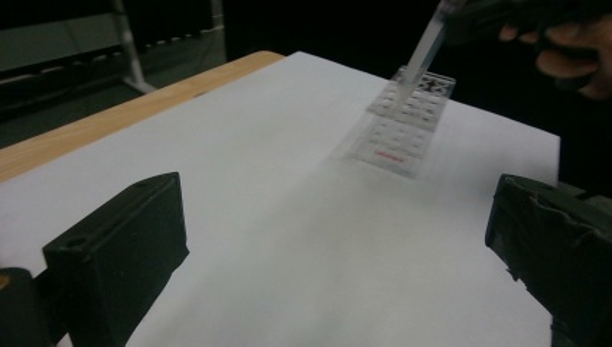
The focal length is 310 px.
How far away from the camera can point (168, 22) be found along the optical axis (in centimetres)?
219.0

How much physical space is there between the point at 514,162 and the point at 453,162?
0.09 metres

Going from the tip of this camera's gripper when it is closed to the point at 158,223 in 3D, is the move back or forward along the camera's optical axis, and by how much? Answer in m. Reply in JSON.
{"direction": "back", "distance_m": 0.038}

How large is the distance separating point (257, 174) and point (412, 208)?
178mm

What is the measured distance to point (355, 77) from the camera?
1.972ft

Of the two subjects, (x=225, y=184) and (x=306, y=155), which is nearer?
(x=225, y=184)

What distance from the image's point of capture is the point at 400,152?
0.38 meters

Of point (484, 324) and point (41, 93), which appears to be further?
point (41, 93)

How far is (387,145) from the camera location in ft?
1.25

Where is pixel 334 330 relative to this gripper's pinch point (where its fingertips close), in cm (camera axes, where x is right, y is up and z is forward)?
(1.2, -11.1, 12.3)

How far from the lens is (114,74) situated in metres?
1.84

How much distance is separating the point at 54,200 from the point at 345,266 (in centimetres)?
29.5

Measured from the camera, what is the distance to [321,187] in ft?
1.17

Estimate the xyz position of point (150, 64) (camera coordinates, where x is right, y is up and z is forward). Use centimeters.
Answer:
(-100.1, 70.8, 201.3)

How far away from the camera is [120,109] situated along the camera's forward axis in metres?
0.48

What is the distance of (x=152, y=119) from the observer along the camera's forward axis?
435mm

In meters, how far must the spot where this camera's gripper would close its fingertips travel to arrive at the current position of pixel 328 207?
0.22

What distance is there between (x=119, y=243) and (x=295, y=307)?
0.683 feet

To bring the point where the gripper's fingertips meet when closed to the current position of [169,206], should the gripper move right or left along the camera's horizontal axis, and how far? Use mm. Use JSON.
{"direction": "left", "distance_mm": 45}

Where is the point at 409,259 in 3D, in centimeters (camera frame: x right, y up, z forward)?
(9.6, -7.9, 29.2)

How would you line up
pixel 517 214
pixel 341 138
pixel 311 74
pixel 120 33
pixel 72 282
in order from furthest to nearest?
pixel 120 33
pixel 311 74
pixel 341 138
pixel 517 214
pixel 72 282

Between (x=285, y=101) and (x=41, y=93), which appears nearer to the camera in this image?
(x=285, y=101)

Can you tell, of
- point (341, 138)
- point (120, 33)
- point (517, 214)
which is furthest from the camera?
point (120, 33)

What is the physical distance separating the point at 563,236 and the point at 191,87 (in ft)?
1.89

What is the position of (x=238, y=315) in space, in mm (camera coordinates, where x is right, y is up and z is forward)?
(-51, -108, 239)

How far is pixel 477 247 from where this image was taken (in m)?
0.31

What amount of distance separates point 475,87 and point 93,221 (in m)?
1.07
